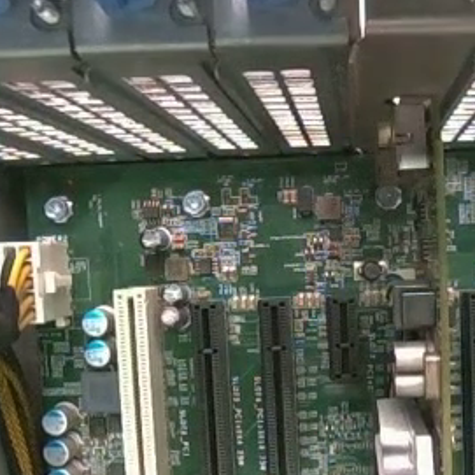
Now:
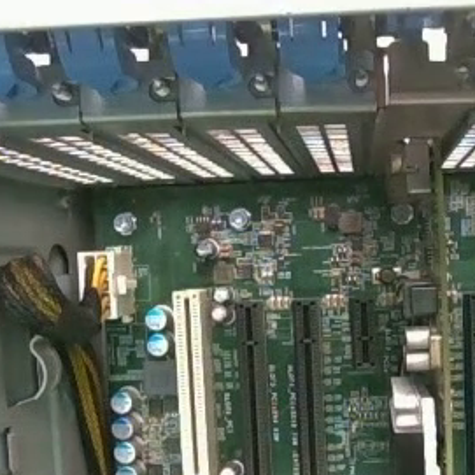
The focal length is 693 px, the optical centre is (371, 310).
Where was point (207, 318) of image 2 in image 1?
[157, 321]
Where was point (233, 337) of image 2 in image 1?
[189, 343]
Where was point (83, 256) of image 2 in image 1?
[1, 248]
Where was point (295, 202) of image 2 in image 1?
[261, 183]
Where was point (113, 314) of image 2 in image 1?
[39, 317]
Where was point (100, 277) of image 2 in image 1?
[21, 273]
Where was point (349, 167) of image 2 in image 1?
[324, 139]
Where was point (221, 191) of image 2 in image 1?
[174, 170]
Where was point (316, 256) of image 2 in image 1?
[287, 248]
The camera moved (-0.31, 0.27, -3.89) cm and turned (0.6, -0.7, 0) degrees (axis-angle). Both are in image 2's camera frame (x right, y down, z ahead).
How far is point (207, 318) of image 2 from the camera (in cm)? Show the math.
Same point in image 1: (157, 321)
Lens distortion: small
Without the rotation = (157, 321) rotated by (-0.6, 0.7, 0) degrees = (166, 328)
Parallax in x = 166 - 207 = -41 px
Pixels from centre = 166 - 371 = -205 px
Depth = (focal length * move right - pixels from centre * move ahead) / parallax = (693 * (-0.31) - (-205) * (-3.89)) / (-41) = (-214.83 - 797.45) / (-41) = -1012.28 / (-41) = 24.7 cm
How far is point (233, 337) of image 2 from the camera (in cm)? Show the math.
Same point in image 1: (189, 343)
Lens distortion: small
Without the rotation = (189, 343) rotated by (-0.6, 0.7, 0) degrees = (198, 350)
Parallax in x = 198 - 233 = -35 px
Pixels from centre = 198 - 371 = -173 px
Depth = (focal length * move right - pixels from centre * move ahead) / parallax = (693 * (-0.31) - (-173) * (-3.89)) / (-35) = (-214.83 - 672.97) / (-35) = -887.8 / (-35) = 25.4 cm
